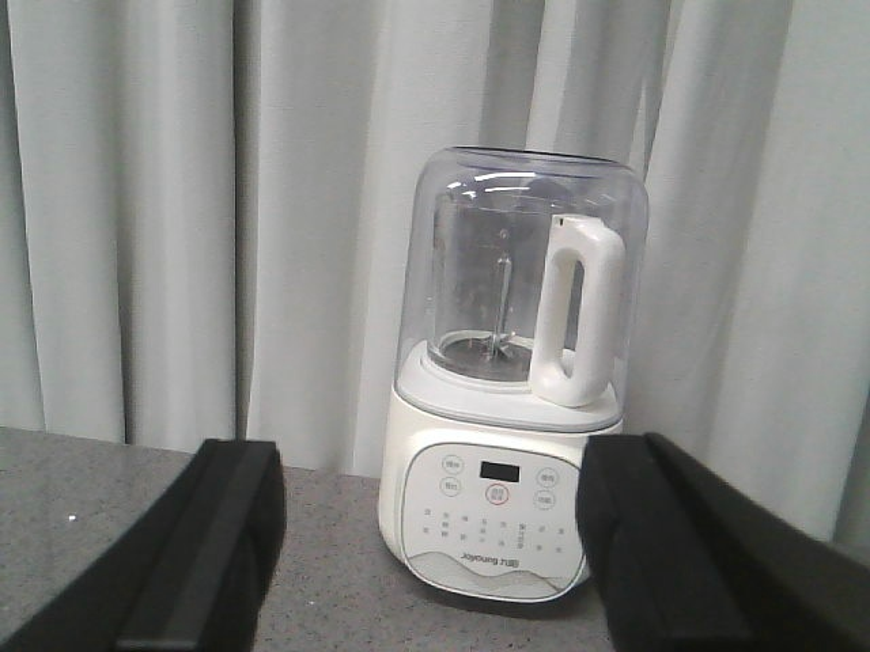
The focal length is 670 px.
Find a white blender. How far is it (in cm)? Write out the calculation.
Pixel: (510, 382)
Opposite edges: (396, 361), (621, 389)
Apparent size = sqrt((621 - 396)^2 + (389 - 361)^2) = 227 px
Actual size ≈ 20.1 cm
Depth = focal length * actual size / apparent size = 670 * 20.1 / 227 = 59.3 cm
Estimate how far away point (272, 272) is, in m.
0.703
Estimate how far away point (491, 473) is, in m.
0.523
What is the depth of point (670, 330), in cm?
68.2
